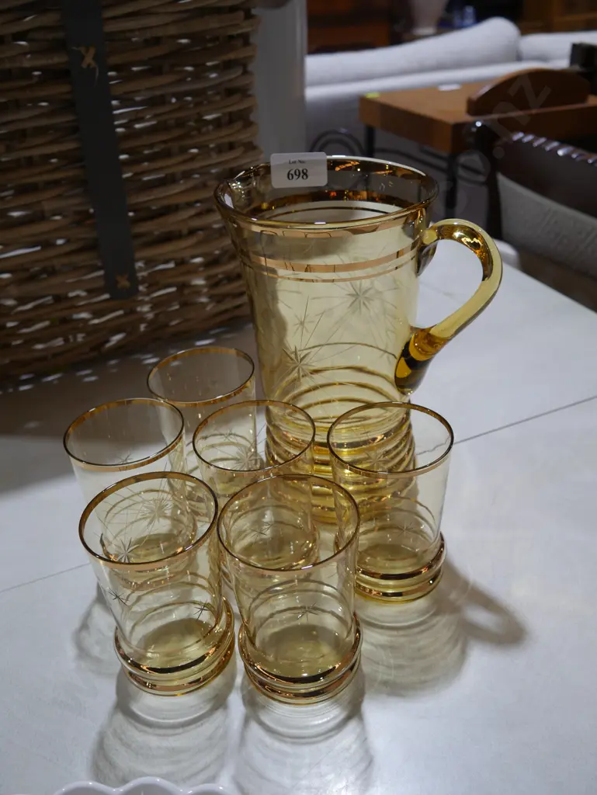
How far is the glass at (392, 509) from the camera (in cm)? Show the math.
Edge pixels: (392, 403), (392, 602)
Real size ~ 11.8 cm
Size in pixels = 602 - 403 = 199 px
Focal length ~ 740 px
Depth = focal length * real size / size in pixels = 740 * 11.8 / 199 = 43.9 cm
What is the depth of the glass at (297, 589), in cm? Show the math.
Edge pixels: (288, 474), (291, 703)
Real size ~ 11.8 cm
Size in pixels = sqrt((291 - 288)**2 + (703 - 474)**2) = 229 px
Depth = focal length * real size / size in pixels = 740 * 11.8 / 229 = 38.1 cm
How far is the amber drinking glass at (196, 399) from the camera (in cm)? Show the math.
Edge pixels: (198, 346), (198, 476)
Real size ~ 8.9 cm
Size in pixels = 476 - 346 = 130 px
Depth = focal length * real size / size in pixels = 740 * 8.9 / 130 = 50.7 cm
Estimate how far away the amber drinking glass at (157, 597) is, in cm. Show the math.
Edge pixels: (132, 477), (200, 688)
Real size ~ 11.8 cm
Size in pixels = sqrt((200 - 132)**2 + (688 - 477)**2) = 222 px
Depth = focal length * real size / size in pixels = 740 * 11.8 / 222 = 39.3 cm
